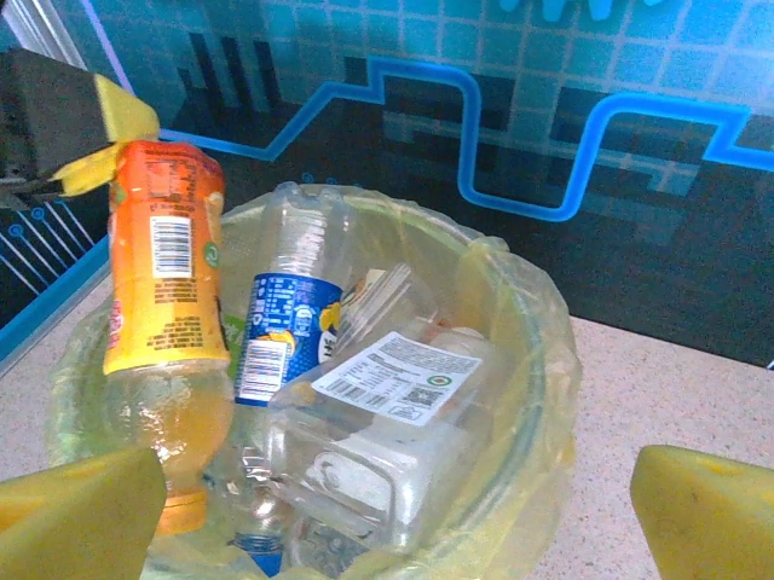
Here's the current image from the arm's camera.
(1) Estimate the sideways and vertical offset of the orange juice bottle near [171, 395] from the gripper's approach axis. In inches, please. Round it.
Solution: Move the gripper 4 inches left and 3 inches down.
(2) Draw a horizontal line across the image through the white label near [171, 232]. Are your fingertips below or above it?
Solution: In the image, the fingertips are below the white label near [171, 232].
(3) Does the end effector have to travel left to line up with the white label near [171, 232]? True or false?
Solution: true
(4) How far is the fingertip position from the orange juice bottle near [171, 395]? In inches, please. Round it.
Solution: Estimated at 7 inches.
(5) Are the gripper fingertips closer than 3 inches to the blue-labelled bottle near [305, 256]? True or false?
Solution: false
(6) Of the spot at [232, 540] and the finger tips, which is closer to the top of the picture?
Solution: The finger tips are nearer the top of the picture than the spot at [232, 540].
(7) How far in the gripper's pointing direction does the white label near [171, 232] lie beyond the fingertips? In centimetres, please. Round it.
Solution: Looks like 17 centimetres.
